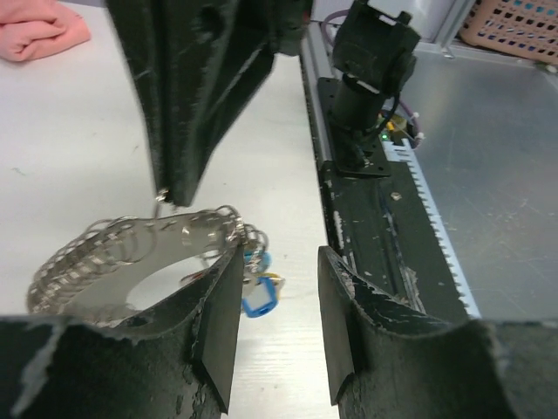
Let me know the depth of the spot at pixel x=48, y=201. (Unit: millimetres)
317 millimetres
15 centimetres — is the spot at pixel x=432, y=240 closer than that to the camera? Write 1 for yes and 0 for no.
0
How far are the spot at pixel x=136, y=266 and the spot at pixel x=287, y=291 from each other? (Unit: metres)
0.167 metres
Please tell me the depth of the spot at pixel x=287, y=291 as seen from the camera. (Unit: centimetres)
30.5 centimetres
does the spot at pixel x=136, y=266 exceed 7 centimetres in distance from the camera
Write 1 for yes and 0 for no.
1
